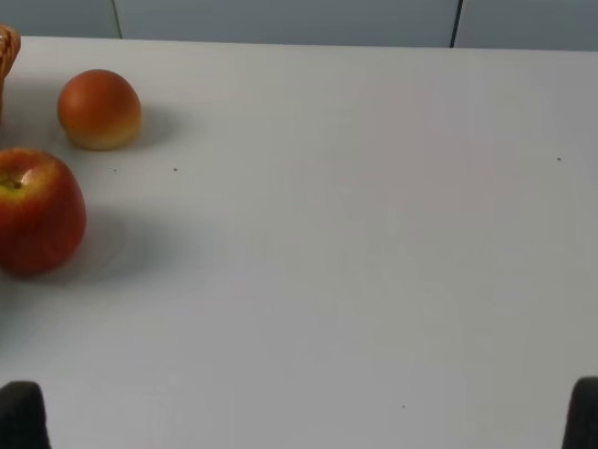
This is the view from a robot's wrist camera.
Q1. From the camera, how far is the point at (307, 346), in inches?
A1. 17.1 in

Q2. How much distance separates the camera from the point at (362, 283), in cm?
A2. 47.2 cm

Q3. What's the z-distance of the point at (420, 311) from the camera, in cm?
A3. 45.7 cm

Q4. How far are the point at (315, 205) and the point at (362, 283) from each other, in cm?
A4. 8.4 cm

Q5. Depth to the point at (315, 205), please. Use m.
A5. 0.525 m

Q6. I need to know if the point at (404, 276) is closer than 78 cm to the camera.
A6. Yes

